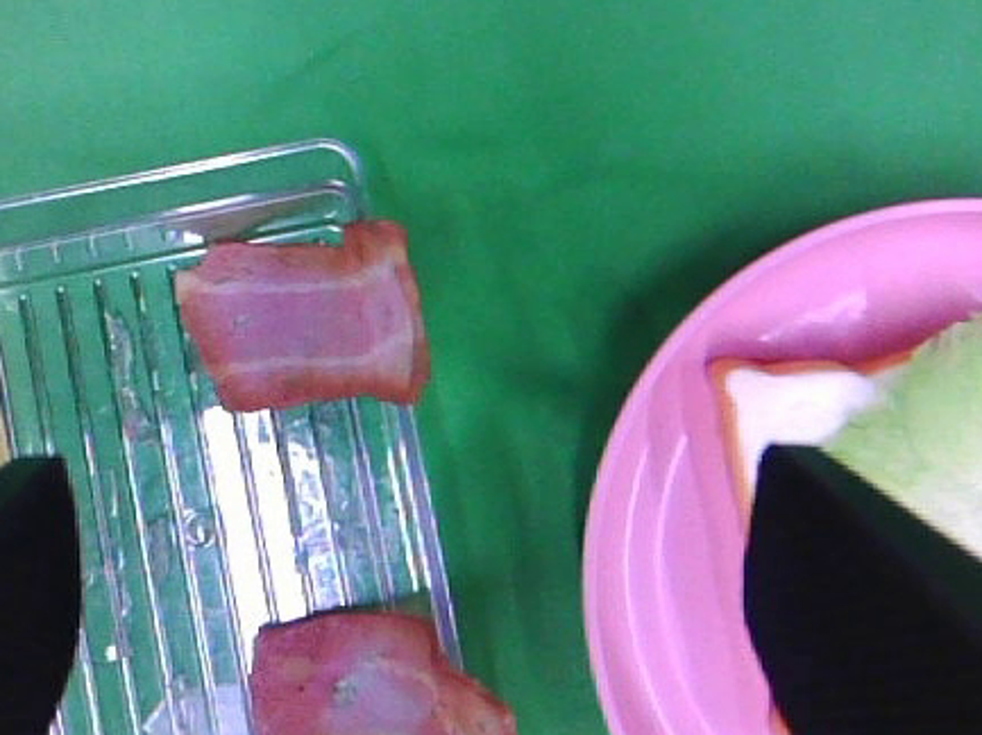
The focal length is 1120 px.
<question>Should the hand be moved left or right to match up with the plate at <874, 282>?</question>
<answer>right</answer>
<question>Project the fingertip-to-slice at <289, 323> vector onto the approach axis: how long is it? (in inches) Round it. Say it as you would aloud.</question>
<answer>seven inches</answer>
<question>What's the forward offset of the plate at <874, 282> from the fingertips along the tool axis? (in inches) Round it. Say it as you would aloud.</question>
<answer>seven inches</answer>
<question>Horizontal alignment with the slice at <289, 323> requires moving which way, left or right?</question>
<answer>left</answer>
